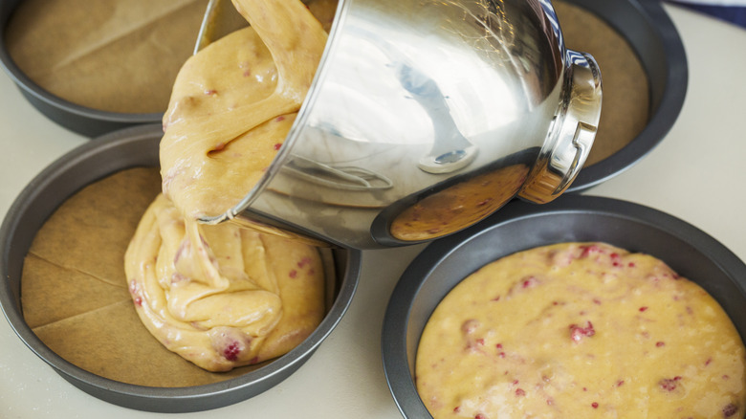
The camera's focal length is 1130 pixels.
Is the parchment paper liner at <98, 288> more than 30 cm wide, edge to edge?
No
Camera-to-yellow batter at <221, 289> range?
About 72.3 cm
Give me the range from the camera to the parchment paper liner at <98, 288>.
About 75.7 cm
